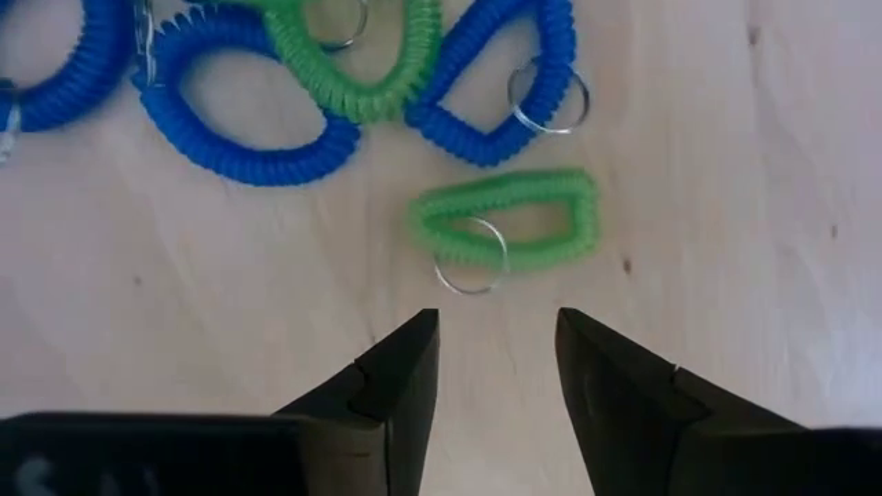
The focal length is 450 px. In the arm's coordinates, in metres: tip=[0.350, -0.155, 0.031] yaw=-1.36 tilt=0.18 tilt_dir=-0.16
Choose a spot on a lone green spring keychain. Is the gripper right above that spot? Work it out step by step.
Lone green spring keychain: at (509, 225)
Going straight down, the gripper lands at: (470, 293)
Error right in the image ≈ 0.011 m
Error up in the image ≈ 0.022 m
Image right, in the arm's axes = (cos(yaw), sin(yaw)) = (cos(-1.36), sin(-1.36)) = (0.209, -0.978)
Image up, in the arm's axes = (-sin(yaw), cos(yaw)) = (0.978, 0.209)
Move = error right * image right + error up * image up = 0.011 * (0.209, -0.978) + 0.022 * (0.978, 0.209) = (0.024, -0.006) m
New position = tip + move = (0.350, -0.155) + (0.024, -0.006) = (0.374, -0.161) m
Length of the move = sqrt(0.024^2 + (-0.006)^2) = 0.025 m
Lined up (within 0.02 m)? 0.025 >= 0.02, so no
